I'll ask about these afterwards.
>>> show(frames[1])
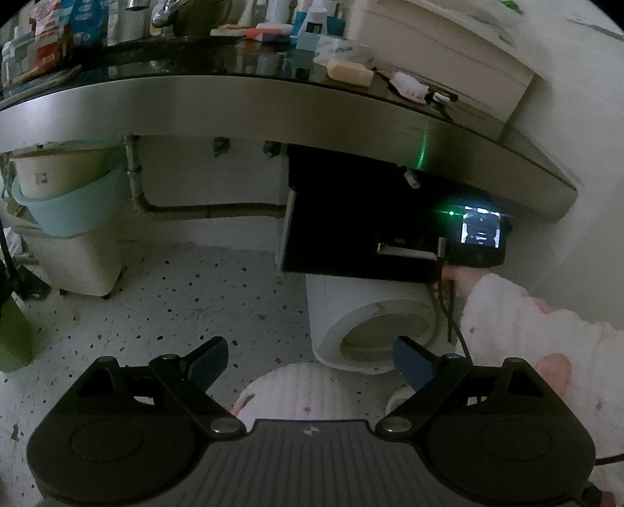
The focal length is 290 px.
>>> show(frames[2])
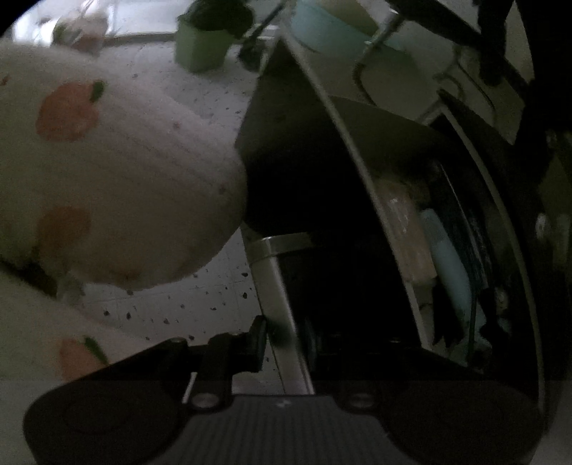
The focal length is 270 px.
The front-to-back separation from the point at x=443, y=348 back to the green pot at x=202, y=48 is 19.2 inches.
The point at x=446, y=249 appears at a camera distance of 11.1 inches.
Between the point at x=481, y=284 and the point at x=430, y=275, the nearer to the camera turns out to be the point at x=481, y=284.
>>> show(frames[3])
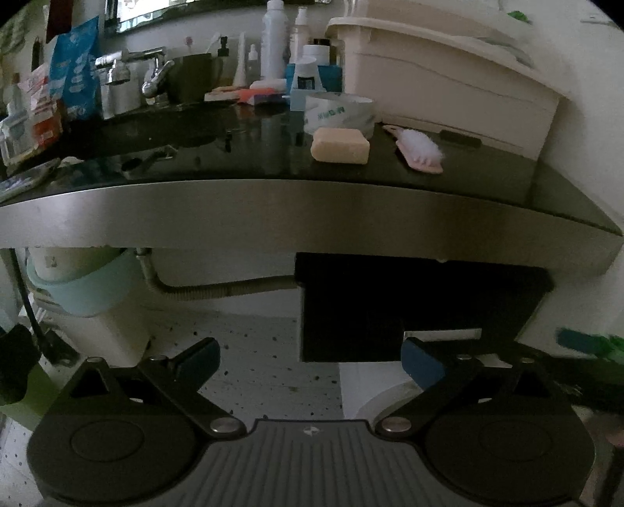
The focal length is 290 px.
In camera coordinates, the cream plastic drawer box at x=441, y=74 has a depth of 12.0 inches.
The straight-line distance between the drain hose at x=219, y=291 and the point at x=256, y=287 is 3.7 inches.
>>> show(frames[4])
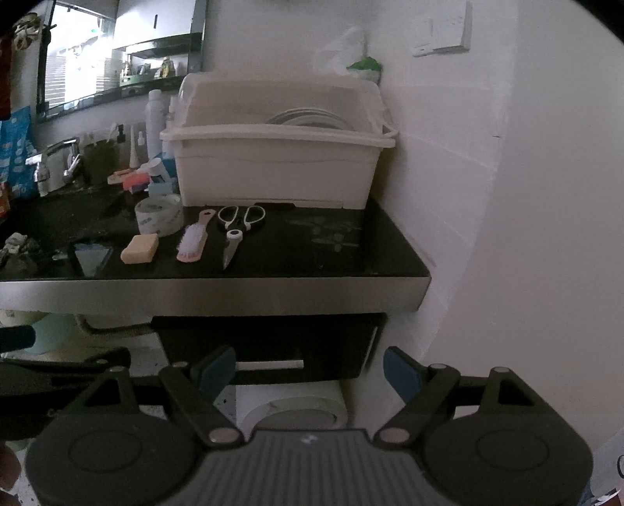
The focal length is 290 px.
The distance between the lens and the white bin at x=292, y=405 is 26.2 inches.
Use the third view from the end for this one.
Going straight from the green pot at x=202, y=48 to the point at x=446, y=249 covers 42.9 inches.
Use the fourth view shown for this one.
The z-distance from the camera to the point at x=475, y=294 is 12.4 inches.
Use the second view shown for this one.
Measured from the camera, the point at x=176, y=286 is 22.0 inches away.
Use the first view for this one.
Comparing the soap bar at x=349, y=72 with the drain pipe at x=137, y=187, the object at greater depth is the drain pipe.
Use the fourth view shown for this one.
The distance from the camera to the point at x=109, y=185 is 24.1 inches.
